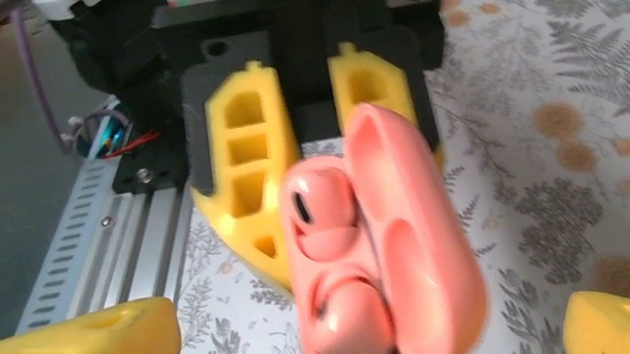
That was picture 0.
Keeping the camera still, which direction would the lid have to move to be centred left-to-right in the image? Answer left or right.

left

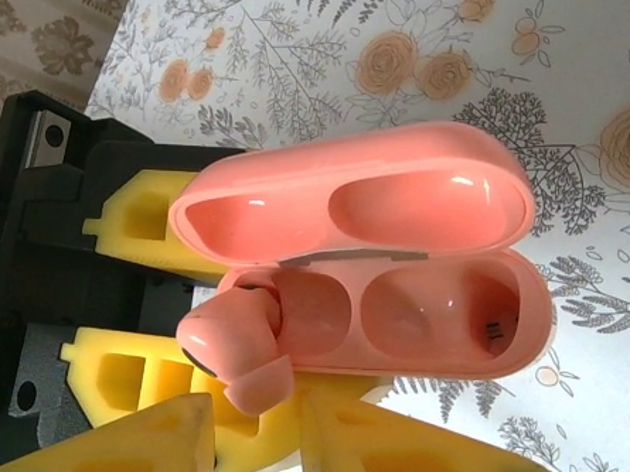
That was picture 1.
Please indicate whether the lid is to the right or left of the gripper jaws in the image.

right

